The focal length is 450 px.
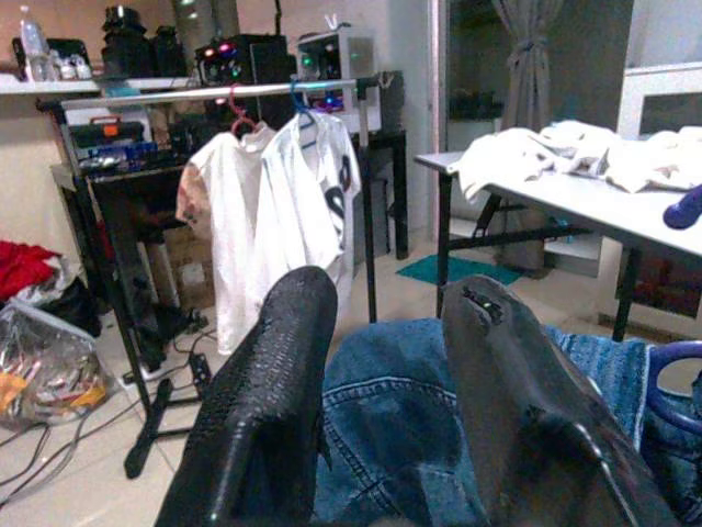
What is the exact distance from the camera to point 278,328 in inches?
2.79

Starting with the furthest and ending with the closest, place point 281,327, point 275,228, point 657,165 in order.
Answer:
point 275,228
point 657,165
point 281,327

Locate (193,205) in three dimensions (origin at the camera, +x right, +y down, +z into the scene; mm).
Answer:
(-356, -128, 994)

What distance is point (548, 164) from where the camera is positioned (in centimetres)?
83.1

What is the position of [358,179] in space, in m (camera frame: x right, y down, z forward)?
(0.012, -0.233, 1.248)

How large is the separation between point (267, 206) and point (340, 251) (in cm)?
21.4

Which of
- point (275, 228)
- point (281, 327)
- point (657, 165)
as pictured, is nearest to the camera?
point (281, 327)

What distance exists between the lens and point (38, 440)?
1.305m

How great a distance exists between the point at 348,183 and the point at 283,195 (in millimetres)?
236

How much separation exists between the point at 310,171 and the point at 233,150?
7.76 inches

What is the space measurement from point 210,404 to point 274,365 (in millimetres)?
10

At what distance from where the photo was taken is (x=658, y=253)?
1.520 ft

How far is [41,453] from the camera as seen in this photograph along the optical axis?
4.117 ft

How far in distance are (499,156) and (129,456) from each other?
1166 millimetres

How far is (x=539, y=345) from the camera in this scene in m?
0.070

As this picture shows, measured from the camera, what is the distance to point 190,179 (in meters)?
0.994

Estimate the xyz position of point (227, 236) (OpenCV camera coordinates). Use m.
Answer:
(-0.297, -0.063, 1.055)

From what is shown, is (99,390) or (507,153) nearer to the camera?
(507,153)

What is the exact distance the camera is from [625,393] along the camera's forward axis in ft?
0.549

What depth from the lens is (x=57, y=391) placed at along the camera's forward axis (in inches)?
53.01

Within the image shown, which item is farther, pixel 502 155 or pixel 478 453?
pixel 502 155

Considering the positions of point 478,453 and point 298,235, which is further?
point 298,235

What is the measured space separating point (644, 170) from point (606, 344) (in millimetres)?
617
